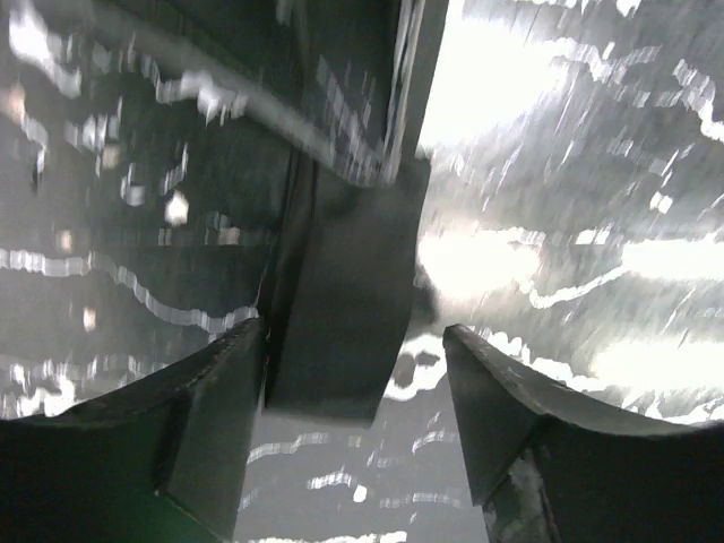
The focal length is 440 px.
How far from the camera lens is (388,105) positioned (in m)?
0.105

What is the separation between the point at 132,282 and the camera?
0.464 ft

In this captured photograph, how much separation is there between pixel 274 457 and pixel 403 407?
5.5 cm

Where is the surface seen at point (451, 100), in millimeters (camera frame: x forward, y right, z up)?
(135, 27, 54)

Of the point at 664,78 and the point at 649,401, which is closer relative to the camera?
the point at 664,78

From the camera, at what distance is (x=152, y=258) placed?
14.0cm

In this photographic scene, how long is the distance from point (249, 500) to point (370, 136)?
0.153 m

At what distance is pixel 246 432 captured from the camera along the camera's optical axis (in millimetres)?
124

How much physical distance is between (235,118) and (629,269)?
0.490 feet

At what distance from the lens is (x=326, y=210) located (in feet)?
0.455

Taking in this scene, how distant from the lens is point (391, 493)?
18.9cm

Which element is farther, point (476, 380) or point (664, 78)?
point (664, 78)

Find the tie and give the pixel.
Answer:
(339,294)

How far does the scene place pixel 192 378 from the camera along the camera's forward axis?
0.302 ft

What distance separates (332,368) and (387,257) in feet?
0.142

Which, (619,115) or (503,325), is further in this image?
(503,325)

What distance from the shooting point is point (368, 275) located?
14.6 cm

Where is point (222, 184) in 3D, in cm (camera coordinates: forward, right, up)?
(13.4, -4.3, 2.8)
